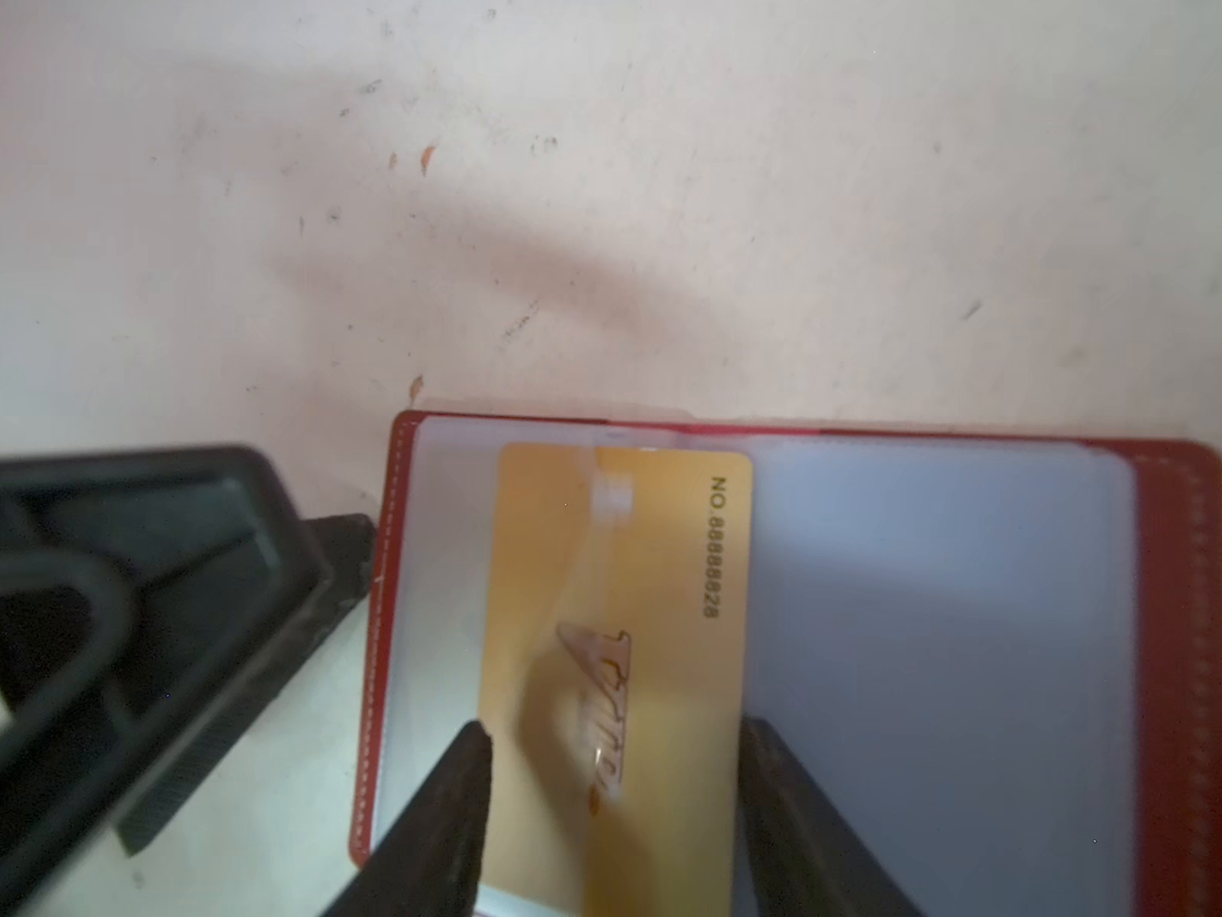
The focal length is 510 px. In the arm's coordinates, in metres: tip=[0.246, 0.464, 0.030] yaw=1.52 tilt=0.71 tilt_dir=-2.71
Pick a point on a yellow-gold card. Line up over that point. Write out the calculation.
Yellow-gold card: pixel (619, 571)
Where the gripper would land: (608, 744)
Offset right in the picture ≈ 0.002 m
Offset up in the picture ≈ 0.030 m
Picture right, in the arm's axes = (cos(yaw), sin(yaw)) = (cos(1.52), sin(1.52)) = (0.051, 0.999)
Picture up, in the arm's axes = (-sin(yaw), cos(yaw)) = (-0.999, 0.051)
Move = offset right × picture right + offset up × picture up = 0.002 × (0.051, 0.999) + 0.030 × (-0.999, 0.051) = (-0.030, 0.004) m
New position = tip + move = (0.246, 0.464) + (-0.030, 0.004) = (0.216, 0.468) m
Distance to move = √((-0.030)² + 0.004²) = 0.030 m
Lined up before moving (within 0.02 m)? 0.030 ≥ 0.02, so no
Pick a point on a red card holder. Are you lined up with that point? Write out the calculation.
Red card holder: pixel (1181, 635)
Where the gripper would land: (608, 744)
Offset right in the picture ≈ 0.092 m
Offset up in the picture ≈ 0.021 m
Picture right, in the arm's axes = (cos(yaw), sin(yaw)) = (cos(1.52), sin(1.52)) = (0.051, 0.999)
Picture up, in the arm's axes = (-sin(yaw), cos(yaw)) = (-0.999, 0.051)
Move = offset right × picture right + offset up × picture up = 0.092 × (0.051, 0.999) + 0.021 × (-0.999, 0.051) = (-0.016, 0.093) m
New position = tip + move = (0.246, 0.464) + (-0.016, 0.093) = (0.230, 0.557) m
Distance to move = √((-0.016)² + 0.093²) = 0.094 m
Lined up (within 0.02 m)? 0.094 ≥ 0.02, so no
